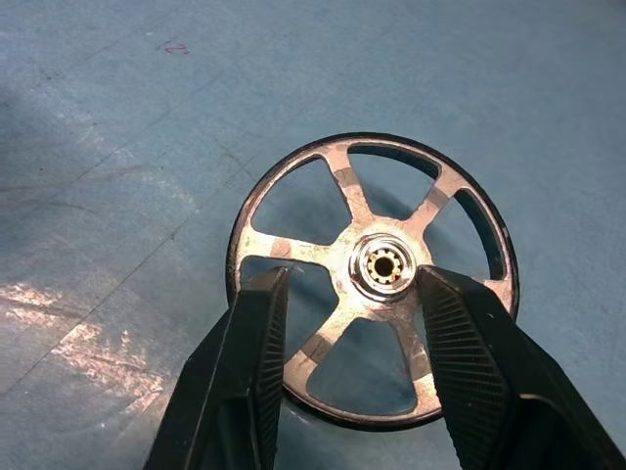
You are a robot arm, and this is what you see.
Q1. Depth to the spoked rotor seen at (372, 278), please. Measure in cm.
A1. It's 10.8 cm away.

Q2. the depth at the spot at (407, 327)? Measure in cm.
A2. I'd estimate 10.0 cm.

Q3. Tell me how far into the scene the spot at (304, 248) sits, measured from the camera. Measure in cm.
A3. Maybe 11.3 cm.

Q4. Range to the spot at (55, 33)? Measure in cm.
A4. Maybe 16.1 cm.

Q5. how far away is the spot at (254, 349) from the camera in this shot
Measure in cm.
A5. I'd say 6.7 cm.

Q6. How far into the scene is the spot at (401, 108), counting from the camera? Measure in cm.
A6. About 19.7 cm.

